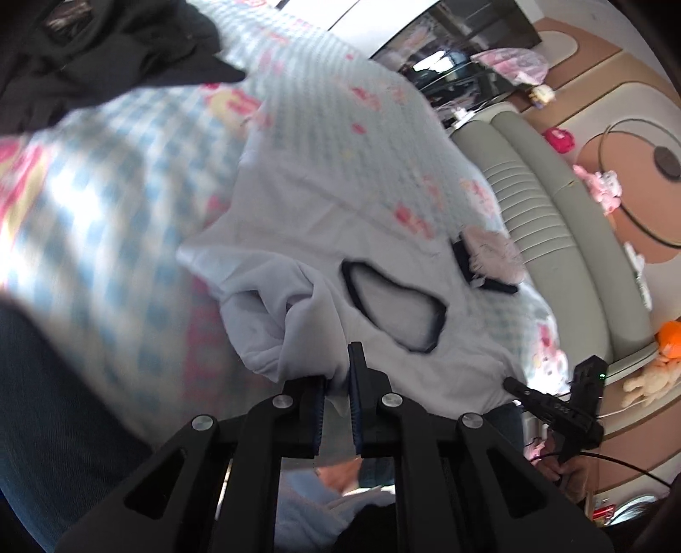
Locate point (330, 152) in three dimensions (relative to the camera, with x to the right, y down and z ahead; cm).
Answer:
(-0.6, -20.6, 37.9)

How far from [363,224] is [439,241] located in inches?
9.54

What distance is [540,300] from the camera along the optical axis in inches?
24.29

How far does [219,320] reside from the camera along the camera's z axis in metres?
0.17

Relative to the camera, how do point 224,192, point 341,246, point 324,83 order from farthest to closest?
point 324,83, point 341,246, point 224,192

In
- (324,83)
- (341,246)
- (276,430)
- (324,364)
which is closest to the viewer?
(276,430)

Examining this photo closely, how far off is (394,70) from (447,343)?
2.23 metres

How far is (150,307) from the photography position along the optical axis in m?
0.14

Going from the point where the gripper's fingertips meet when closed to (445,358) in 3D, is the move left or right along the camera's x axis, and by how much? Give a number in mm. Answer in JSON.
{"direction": "right", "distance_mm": 132}

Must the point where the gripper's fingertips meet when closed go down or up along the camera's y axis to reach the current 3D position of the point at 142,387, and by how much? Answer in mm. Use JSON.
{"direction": "down", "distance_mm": 29}

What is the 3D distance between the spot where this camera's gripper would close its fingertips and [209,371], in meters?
0.09

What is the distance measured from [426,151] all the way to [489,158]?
0.60 metres

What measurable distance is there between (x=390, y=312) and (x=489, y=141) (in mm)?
1385

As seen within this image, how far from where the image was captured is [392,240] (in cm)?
36.4

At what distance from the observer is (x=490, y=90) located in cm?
153.1

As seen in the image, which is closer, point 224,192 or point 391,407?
point 391,407

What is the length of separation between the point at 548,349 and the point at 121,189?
84.3 centimetres

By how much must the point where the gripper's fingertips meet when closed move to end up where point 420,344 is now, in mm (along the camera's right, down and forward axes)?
(99, 36, 153)

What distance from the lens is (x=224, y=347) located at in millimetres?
163

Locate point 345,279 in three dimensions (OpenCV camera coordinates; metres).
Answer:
(0.011, -0.003, 0.254)

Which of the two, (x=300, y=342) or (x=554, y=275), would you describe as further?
(x=554, y=275)

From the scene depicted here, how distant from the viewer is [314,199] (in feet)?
0.94

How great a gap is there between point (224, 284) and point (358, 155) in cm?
39.4

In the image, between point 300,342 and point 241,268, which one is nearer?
point 300,342

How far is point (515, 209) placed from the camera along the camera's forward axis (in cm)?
88.8

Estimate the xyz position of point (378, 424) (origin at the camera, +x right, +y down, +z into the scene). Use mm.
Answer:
(13, 43, 70)

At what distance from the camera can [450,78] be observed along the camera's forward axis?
151.4 centimetres
